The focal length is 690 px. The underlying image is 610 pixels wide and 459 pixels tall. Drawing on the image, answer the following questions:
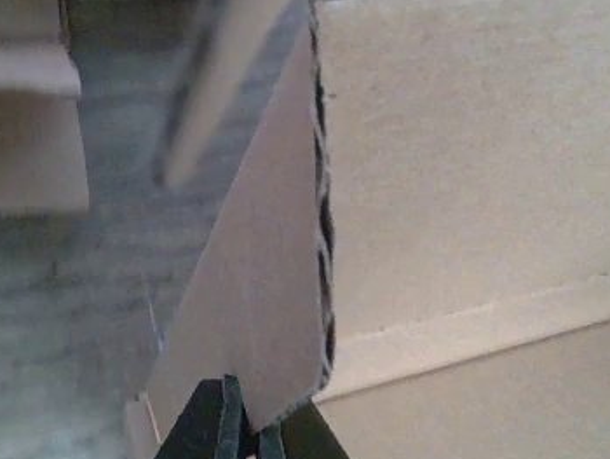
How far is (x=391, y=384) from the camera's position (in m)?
0.219

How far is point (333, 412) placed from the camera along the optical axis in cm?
21.1

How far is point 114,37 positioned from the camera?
0.689 feet

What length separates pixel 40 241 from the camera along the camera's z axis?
0.188 m

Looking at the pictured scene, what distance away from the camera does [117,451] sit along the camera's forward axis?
0.184 m

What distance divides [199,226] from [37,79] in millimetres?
73

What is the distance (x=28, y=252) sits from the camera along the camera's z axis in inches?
7.34

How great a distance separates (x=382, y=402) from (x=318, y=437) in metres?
0.145

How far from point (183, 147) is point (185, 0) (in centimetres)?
5.3

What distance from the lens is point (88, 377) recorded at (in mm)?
185

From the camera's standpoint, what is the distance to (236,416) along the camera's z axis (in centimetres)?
8.4

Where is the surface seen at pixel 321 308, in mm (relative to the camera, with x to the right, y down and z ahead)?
(2, 8, 71)

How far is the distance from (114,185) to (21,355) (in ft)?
0.177

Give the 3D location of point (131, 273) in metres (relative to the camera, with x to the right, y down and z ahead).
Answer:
(-0.050, 0.013, 0.196)

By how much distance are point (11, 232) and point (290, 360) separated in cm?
13.5

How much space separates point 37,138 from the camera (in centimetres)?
17.3

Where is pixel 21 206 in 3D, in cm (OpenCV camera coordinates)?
(-6.9, -0.5, 16.2)

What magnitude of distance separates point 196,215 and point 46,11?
77 millimetres
